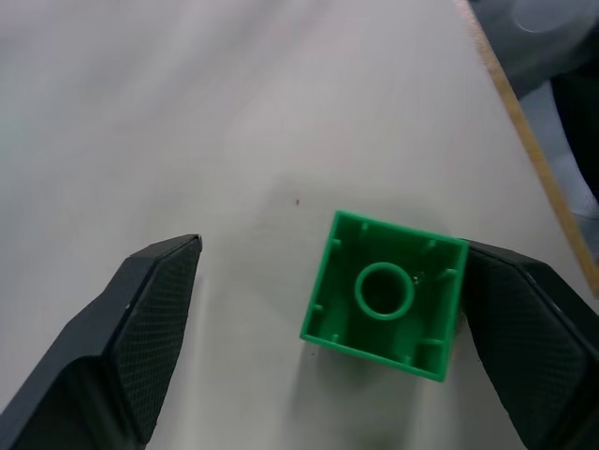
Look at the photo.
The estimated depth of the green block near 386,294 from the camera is 10.0 centimeters.
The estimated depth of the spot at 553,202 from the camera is 10.6 centimeters.
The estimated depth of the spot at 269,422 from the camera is 10.1 centimeters.
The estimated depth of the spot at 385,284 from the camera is 9.9 centimeters.
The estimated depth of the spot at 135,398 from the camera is 6.4 centimeters.
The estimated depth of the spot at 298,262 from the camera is 11.3 centimeters.
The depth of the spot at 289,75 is 14.0 centimeters.
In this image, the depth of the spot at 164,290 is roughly 7.5 centimeters.
